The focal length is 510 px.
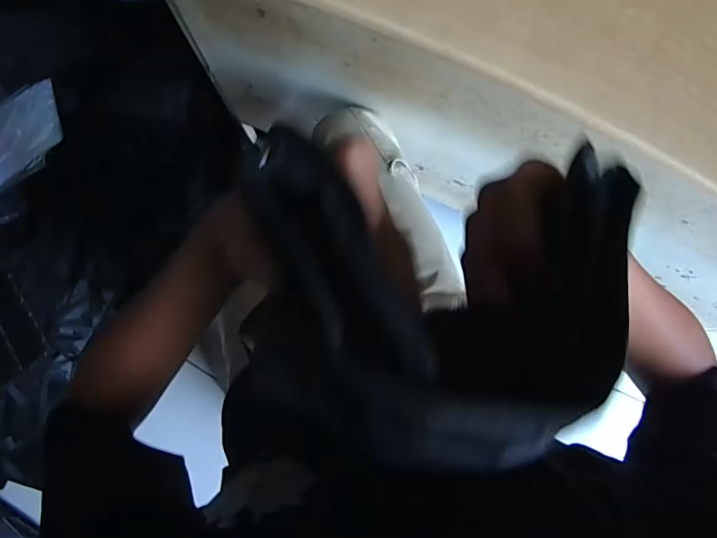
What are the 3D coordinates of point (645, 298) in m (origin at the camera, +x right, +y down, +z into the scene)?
(0.202, 0.026, 0.322)

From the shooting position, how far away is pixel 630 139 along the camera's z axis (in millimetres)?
420

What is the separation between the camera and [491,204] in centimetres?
20.7

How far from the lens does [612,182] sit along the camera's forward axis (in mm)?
170

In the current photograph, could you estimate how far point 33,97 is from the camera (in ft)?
3.02

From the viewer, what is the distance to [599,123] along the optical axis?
1.387ft

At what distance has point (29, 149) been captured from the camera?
35.80 inches

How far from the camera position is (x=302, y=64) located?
0.66 metres

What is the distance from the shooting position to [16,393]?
3.089ft

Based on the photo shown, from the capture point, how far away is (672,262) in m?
0.71
